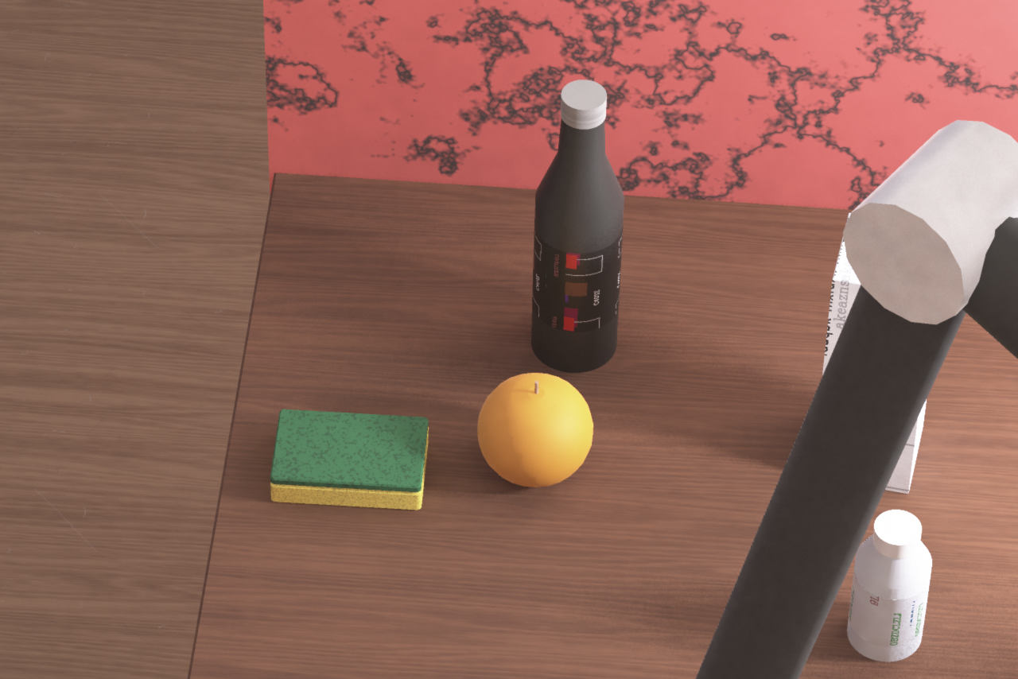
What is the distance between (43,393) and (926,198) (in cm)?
200.9

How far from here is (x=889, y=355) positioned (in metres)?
1.957

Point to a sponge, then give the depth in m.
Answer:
(349, 459), 2.698 m

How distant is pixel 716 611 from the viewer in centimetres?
264.2

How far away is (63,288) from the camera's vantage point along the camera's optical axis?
387.9 centimetres

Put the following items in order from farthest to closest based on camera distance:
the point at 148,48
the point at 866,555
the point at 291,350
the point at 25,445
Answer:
1. the point at 148,48
2. the point at 25,445
3. the point at 291,350
4. the point at 866,555

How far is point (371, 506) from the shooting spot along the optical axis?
2.697 metres

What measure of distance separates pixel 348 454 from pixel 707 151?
1.354 ft

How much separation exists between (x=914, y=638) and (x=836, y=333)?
0.669 ft

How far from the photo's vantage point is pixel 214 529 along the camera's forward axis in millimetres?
2686

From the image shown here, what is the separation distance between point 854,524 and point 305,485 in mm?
688

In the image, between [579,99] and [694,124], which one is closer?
[579,99]

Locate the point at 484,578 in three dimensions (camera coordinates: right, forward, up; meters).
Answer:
(-0.016, 2.658, -0.157)

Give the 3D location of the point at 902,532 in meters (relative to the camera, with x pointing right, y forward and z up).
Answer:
(0.249, 2.555, -0.122)

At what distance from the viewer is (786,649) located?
2165mm

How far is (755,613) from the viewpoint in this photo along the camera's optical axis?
214.9cm

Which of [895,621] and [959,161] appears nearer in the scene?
[959,161]

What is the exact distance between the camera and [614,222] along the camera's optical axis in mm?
2706
